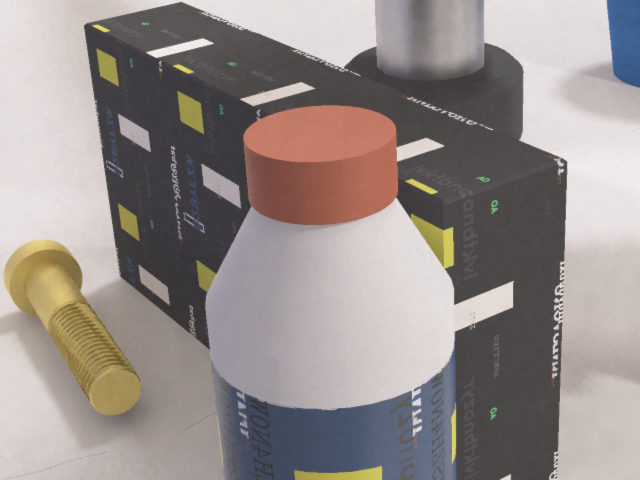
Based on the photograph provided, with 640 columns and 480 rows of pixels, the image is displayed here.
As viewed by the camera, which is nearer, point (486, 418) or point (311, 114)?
point (311, 114)

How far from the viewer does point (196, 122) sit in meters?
0.361

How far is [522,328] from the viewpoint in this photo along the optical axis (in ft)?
0.984

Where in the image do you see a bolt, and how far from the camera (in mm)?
[72,323], 385 mm

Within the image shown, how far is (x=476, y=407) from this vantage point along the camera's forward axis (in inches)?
11.83

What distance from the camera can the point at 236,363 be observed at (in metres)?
0.251

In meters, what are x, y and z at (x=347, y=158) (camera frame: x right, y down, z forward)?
(0.005, -0.015, 0.235)

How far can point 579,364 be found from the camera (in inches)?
15.11

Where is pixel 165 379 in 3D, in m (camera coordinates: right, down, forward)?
(-0.048, 0.043, 0.389)

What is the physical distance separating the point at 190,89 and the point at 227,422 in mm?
126

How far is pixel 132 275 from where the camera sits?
44.0cm

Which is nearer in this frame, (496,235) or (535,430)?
(496,235)

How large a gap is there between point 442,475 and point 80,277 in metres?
0.197

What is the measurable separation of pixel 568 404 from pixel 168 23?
17.2 cm

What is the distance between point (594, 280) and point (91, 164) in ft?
0.758

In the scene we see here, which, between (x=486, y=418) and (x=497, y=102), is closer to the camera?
(x=486, y=418)

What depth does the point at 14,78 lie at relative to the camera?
66.2cm

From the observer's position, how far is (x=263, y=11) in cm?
74.8
